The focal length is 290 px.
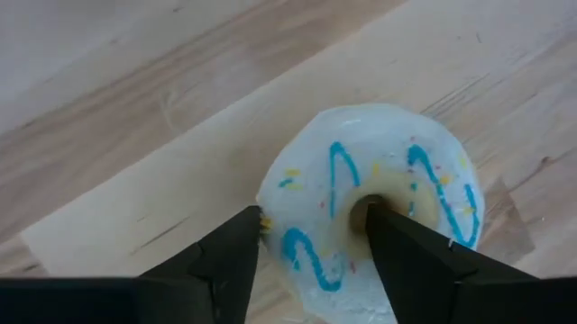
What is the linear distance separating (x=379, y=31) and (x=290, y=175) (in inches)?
3.10

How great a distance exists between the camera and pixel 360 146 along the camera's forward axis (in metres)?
0.097

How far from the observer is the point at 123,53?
0.114m

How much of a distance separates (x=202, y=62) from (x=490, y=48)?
0.428 feet

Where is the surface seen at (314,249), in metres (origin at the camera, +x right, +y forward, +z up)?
(0.008, 0.098, -0.028)

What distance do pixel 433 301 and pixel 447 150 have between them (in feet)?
0.182

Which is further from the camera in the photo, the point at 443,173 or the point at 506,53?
the point at 506,53

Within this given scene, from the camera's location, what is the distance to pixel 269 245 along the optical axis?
102 millimetres

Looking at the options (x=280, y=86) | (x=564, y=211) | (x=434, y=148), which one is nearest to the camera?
(x=434, y=148)

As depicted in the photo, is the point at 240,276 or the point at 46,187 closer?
the point at 240,276

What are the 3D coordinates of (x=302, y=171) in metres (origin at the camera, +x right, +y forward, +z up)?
(0.004, 0.098, -0.002)

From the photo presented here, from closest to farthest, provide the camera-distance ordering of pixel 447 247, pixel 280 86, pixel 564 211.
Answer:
pixel 447 247, pixel 280 86, pixel 564 211

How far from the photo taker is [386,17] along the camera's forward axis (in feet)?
0.416

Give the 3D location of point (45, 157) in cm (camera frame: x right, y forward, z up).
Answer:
(-9.6, 11.3, 0.3)

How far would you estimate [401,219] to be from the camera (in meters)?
0.091

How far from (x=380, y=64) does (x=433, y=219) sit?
0.069 meters

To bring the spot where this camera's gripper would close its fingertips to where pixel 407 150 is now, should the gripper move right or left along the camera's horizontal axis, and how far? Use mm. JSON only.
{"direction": "right", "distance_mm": 29}

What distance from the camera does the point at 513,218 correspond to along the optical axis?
0.141 meters

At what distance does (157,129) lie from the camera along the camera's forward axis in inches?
4.64

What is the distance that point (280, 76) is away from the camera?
0.123 metres

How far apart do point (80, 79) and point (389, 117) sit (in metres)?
0.118

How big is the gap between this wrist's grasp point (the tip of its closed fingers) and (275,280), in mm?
41

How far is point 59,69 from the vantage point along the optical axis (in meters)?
0.112

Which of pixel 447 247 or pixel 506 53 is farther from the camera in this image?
pixel 506 53

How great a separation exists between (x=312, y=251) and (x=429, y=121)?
0.062m

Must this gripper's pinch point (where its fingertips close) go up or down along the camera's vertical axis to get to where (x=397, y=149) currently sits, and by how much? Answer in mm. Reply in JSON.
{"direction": "up", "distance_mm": 24}

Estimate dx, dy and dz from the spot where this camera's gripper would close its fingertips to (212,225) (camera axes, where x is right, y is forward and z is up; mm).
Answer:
(-43, 14, -6)
